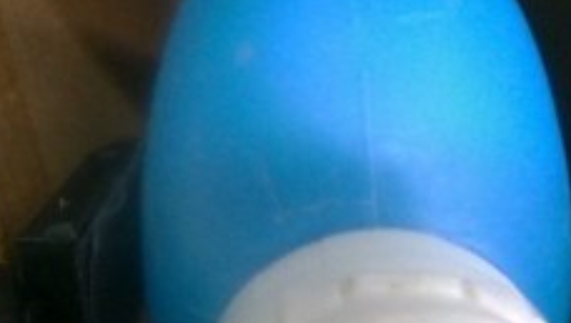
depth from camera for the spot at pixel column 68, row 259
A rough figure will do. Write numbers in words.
seventy millimetres

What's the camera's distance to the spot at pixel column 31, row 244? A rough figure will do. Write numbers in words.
seventy millimetres

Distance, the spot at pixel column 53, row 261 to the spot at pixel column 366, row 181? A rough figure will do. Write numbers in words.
forty-two millimetres

